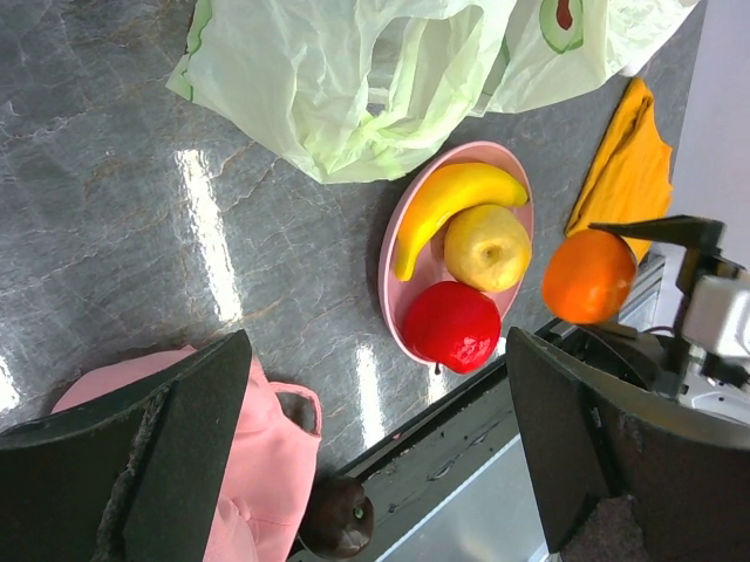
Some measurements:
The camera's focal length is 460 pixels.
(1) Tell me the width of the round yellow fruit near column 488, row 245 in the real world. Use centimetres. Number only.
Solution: 7
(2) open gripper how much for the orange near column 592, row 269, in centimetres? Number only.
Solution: 7
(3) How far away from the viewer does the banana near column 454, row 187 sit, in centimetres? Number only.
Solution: 34
